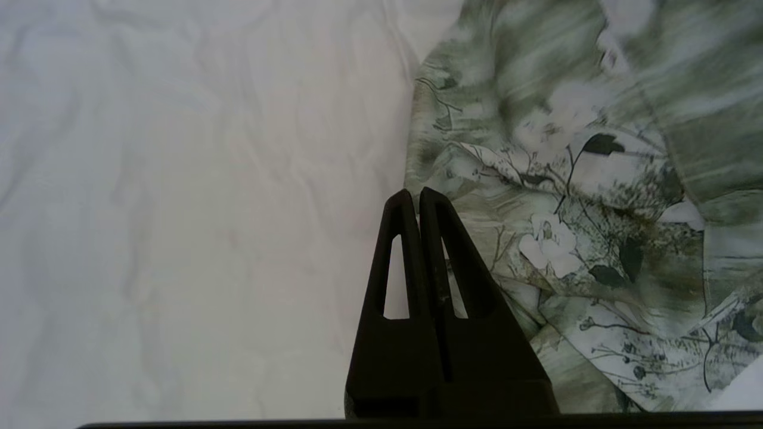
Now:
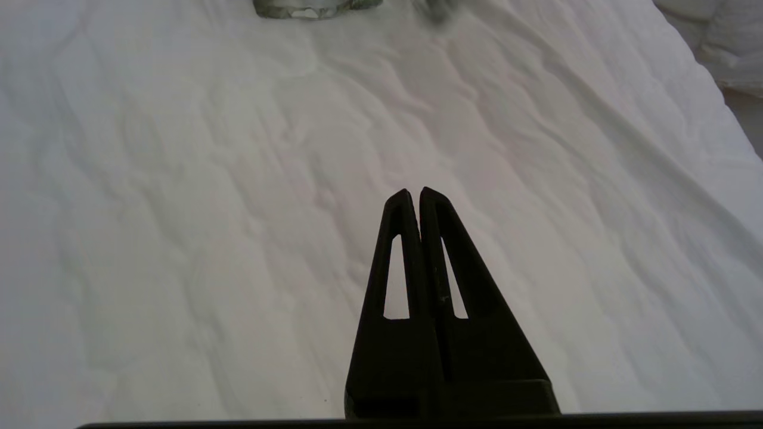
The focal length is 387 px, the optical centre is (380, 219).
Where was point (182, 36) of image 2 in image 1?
[359, 25]
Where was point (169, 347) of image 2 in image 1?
[317, 345]
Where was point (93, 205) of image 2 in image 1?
[263, 188]
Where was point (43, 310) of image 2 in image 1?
[210, 284]
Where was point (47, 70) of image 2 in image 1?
[236, 46]
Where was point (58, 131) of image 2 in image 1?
[239, 109]
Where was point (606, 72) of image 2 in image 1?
out of view
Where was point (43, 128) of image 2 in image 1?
[227, 103]
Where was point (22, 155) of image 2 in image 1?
[207, 128]
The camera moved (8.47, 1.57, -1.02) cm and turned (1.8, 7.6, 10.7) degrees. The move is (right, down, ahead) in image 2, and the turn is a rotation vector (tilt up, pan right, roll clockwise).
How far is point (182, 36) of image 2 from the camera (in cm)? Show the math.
In image 1: (359, 25)
Lens distortion: small
Corrected for the turn = (359, 25) rotated by (-1.8, -7.6, -10.7) degrees = (273, 48)
Disparity in x = 273 − 182 = 91 px
Pixels from centre = 273 − 380 = -107 px
Depth = (focal length × move right − pixels from centre × move ahead) ÷ disparity = (387 × 8.47 − (-107) × (-1.02)) ÷ 91 = (3277.89 − 109.14) ÷ 91 = 3168.75 ÷ 91 = 34.8 cm
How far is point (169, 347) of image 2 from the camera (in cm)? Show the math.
In image 1: (317, 345)
Lens distortion: small
Corrected for the turn = (317, 345) rotated by (-1.8, -7.6, -10.7) degrees = (289, 377)
Disparity in x = 289 − 169 = 120 px
Pixels from centre = 289 − 380 = -91 px
Depth = (focal length × move right − pixels from centre × move ahead) ÷ disparity = (387 × 8.47 − (-91) × (-1.02)) ÷ 120 = (3277.89 − 92.82) ÷ 120 = 3185.07 ÷ 120 = 26.5 cm
